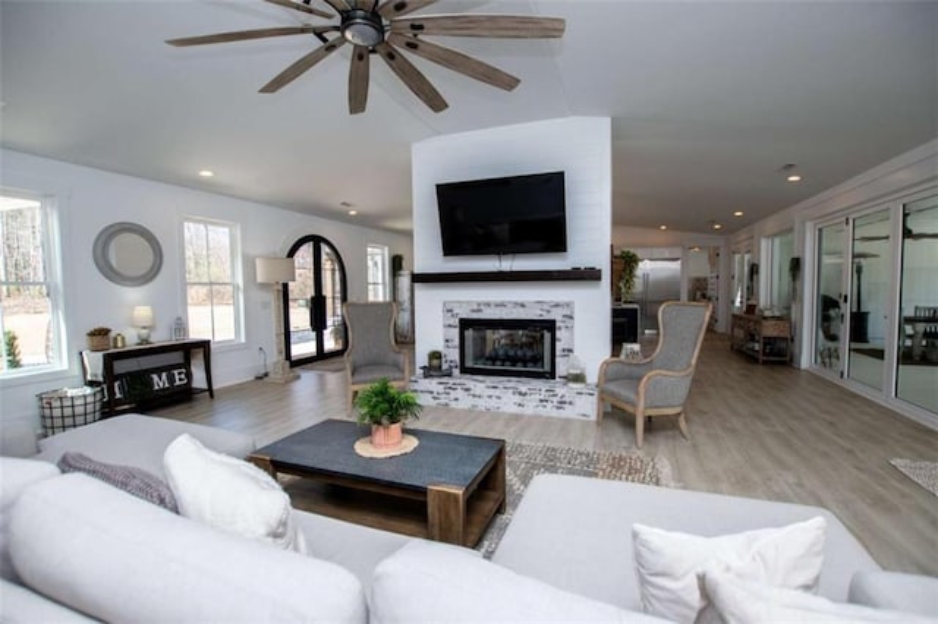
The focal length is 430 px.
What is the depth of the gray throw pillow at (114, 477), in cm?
121.9
